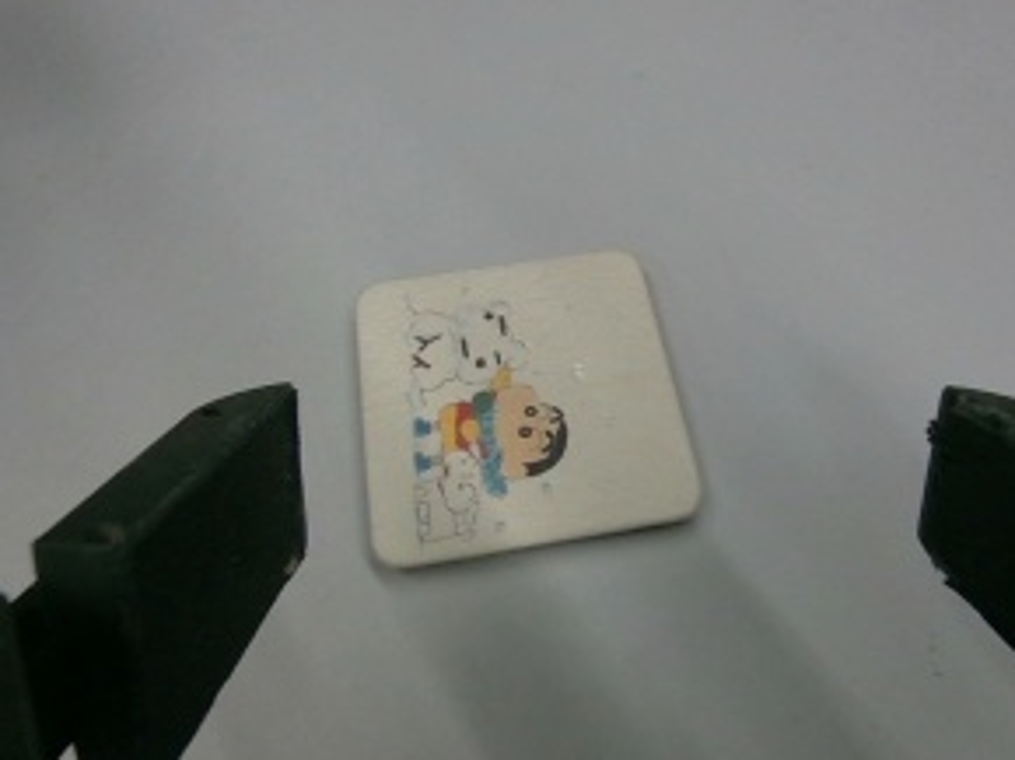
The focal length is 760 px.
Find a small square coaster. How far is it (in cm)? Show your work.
Position in the image: (526, 439)
Opposite edges: (365, 430), (669, 379)
Size in pixels = sqrt((669 - 365)**2 + (430 - 379)**2) = 308 px
Real size ~ 5.7 cm
Depth = focal length * real size / size in pixels = 760 * 5.7 / 308 = 14.1 cm
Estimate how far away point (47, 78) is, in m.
0.19
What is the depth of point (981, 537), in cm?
8.2
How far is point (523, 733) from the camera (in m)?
0.12
